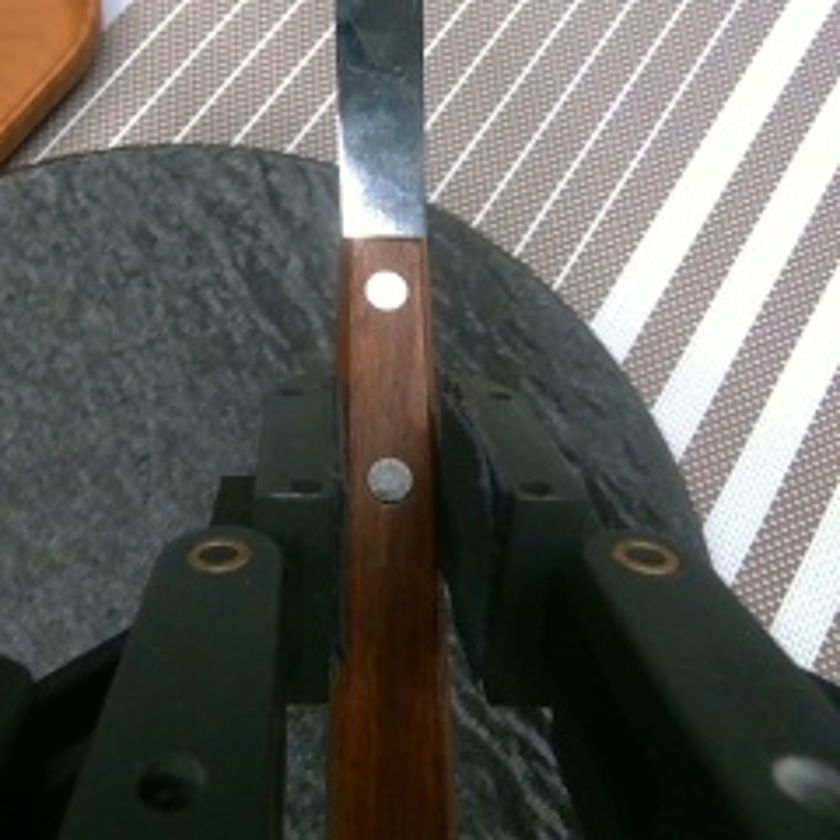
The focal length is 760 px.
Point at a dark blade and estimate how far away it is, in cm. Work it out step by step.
Pixel: (376, 194)
Edges: (342, 119), (422, 118)
Apparent span = √((422 - 342)² + (119 - 118)²) = 80 px
True span ≈ 1.1 cm
Distance from the camera = focal length × true span / apparent span = 760 × 1.1 / 80 = 10.5 cm
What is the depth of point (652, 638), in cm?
6.1
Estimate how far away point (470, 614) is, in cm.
8.3
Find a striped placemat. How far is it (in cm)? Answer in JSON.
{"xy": [768, 169], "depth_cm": 20.1}
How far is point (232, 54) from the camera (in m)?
0.21
